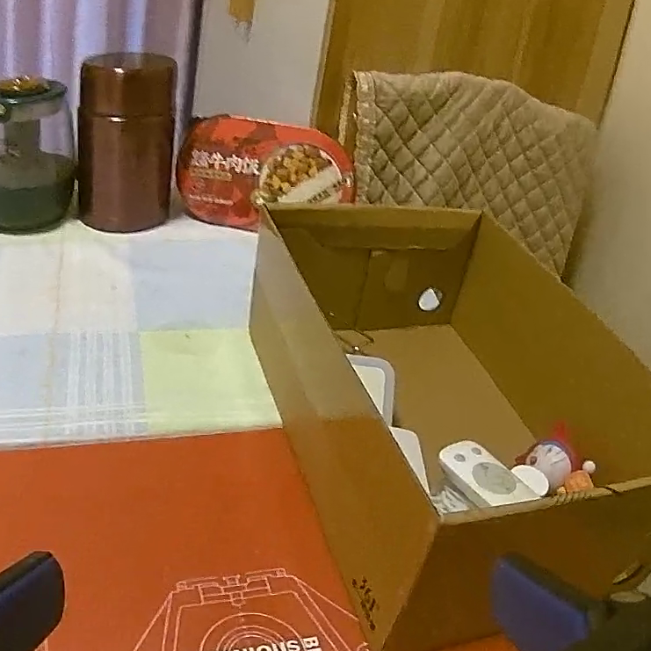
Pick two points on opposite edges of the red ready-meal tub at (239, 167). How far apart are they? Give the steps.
Physical size ≈ 20.5 cm
Edge pixels: (177, 163), (353, 188)
Size in the image = √((353 − 177)² + (188 − 163)²) = 178 px
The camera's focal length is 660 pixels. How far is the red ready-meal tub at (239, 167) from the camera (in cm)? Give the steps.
Depth = focal length × physical size / size in the image = 660 × 20.5 / 178 = 76.0 cm
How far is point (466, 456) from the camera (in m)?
0.431
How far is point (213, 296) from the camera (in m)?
0.636
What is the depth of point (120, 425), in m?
0.482
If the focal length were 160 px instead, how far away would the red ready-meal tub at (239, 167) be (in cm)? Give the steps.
Depth = focal length × physical size / size in the image = 160 × 20.5 / 178 = 18.4 cm
